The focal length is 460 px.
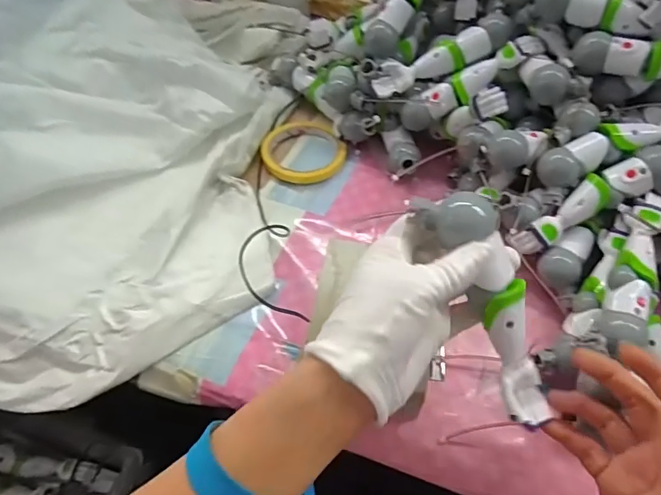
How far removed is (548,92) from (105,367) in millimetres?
467

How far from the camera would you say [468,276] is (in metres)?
0.248

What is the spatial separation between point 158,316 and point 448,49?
36.9 centimetres

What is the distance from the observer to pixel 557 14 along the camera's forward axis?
1.330ft

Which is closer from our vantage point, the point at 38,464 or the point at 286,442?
the point at 286,442

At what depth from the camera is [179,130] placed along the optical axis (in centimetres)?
55.9

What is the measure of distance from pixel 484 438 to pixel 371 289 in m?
0.186

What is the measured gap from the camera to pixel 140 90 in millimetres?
564

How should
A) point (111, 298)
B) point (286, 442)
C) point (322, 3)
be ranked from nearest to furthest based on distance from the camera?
point (286, 442) → point (111, 298) → point (322, 3)

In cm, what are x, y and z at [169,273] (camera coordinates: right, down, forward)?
(-14.7, 2.4, 43.9)

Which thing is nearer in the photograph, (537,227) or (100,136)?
(537,227)

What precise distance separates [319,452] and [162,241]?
27.9 centimetres

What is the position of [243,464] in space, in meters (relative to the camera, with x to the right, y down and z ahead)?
(-0.042, 0.107, 0.231)

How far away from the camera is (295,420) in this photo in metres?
0.233

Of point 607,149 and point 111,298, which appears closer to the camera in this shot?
point 607,149

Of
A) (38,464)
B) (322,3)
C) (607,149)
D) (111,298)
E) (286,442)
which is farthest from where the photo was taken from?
(322,3)

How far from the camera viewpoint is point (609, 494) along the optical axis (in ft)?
0.893

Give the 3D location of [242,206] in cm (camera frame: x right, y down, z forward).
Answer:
(-8.9, -4.2, 48.1)

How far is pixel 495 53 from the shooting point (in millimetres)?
445

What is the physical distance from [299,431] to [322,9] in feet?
2.243

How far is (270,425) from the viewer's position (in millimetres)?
231

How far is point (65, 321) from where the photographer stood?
1.413 ft

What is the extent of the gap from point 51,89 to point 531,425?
1.946 ft
